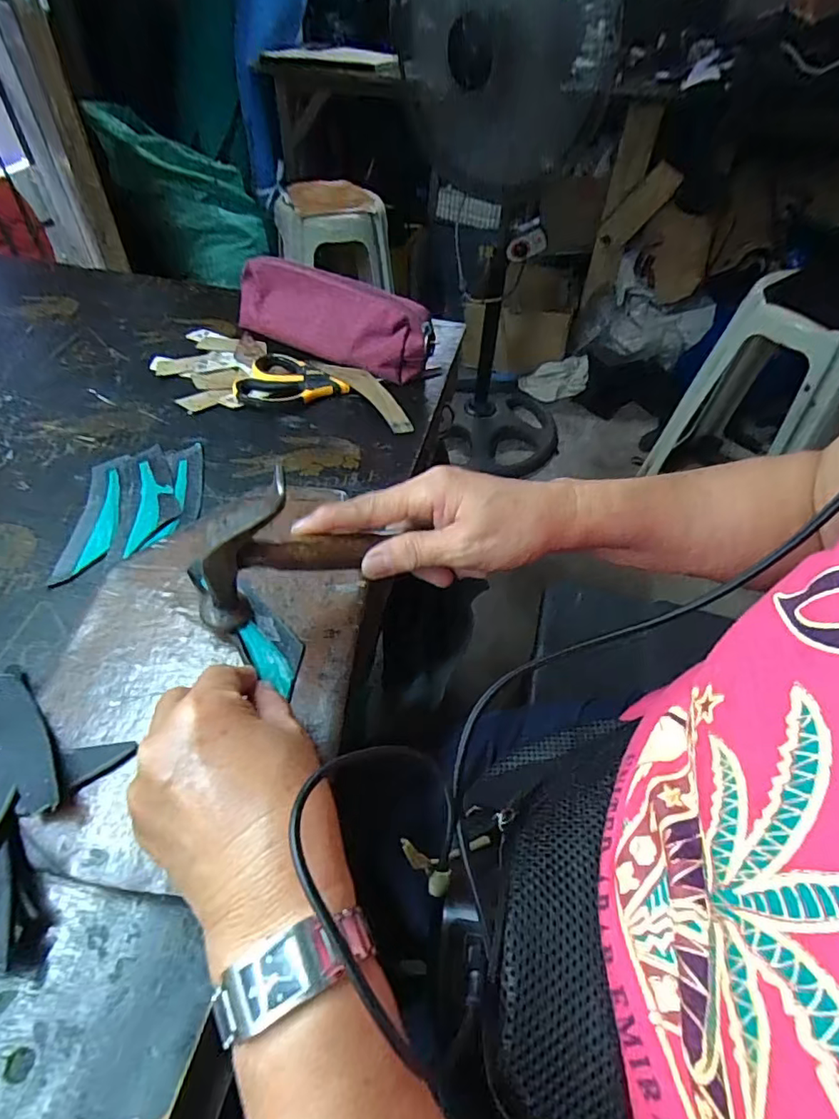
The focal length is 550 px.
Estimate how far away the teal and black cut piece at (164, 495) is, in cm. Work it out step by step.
Opposite edges: (199, 443), (123, 559)
Actual span ≈ 11.2 cm
Span in pixels = √((199 − 123)² + (559 − 443)²) = 139 px
Depth = focal length × actual span ÷ span in pixels = 550 × 11.2 ÷ 139 = 44.3 cm
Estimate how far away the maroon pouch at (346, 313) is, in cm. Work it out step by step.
Opposite edges: (240, 289), (427, 348)
Actual span ≈ 20.4 cm
Span in pixels = √((427 − 240)² + (348 − 289)²) = 196 px
Depth = focal length × actual span ÷ span in pixels = 550 × 20.4 ÷ 196 = 57.2 cm
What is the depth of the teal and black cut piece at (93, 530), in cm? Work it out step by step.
Opposite edges: (122, 457), (72, 580)
Actual span ≈ 10.3 cm
Span in pixels = √((122 − 72)² + (580 − 457)²) = 133 px
Depth = focal length × actual span ÷ span in pixels = 550 × 10.3 ÷ 133 = 42.6 cm
